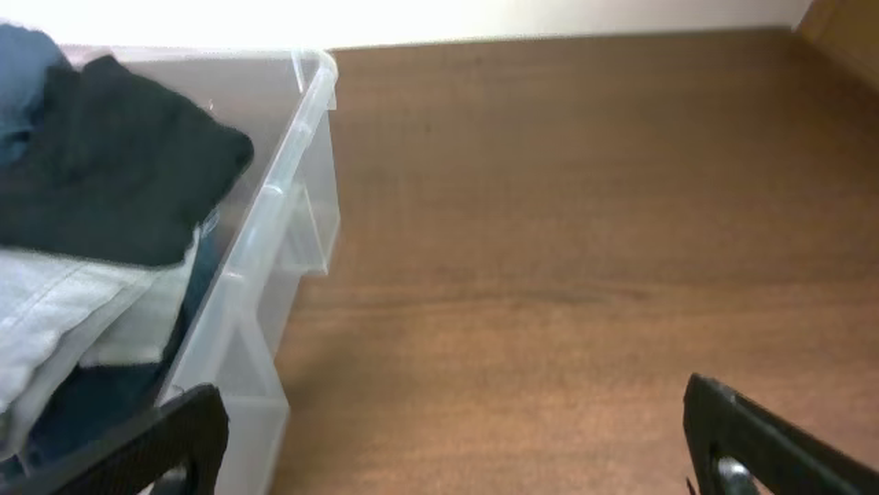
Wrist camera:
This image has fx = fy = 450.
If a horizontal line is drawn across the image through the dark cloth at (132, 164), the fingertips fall below it.
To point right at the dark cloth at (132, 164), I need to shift 172 mm to the left and 9 mm up.
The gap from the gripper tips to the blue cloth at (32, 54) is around 331 mm.
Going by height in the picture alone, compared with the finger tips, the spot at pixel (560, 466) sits lower.
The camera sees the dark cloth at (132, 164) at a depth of 250 mm.
